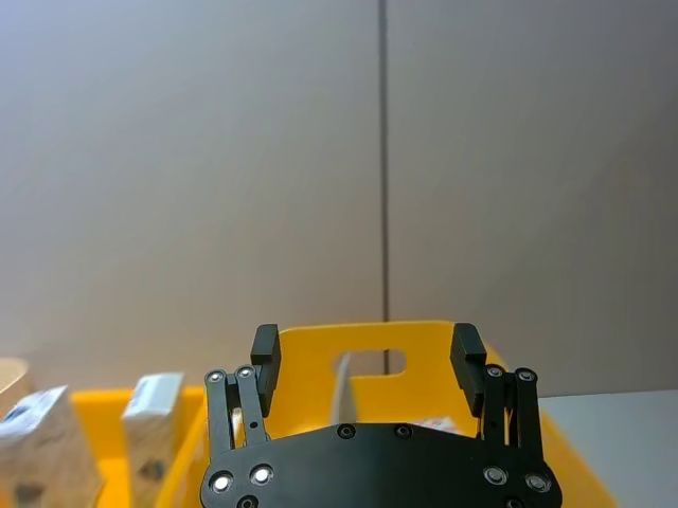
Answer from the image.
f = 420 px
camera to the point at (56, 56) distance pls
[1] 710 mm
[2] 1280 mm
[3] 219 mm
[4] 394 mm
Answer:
[4]
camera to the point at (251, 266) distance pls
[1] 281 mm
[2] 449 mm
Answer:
[2]
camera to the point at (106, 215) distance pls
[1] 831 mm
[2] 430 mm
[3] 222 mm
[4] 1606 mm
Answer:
[2]
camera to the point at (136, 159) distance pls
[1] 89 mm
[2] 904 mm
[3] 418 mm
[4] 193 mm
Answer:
[3]
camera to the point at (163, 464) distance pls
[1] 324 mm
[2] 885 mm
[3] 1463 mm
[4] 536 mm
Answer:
[1]
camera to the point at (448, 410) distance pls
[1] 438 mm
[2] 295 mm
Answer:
[1]
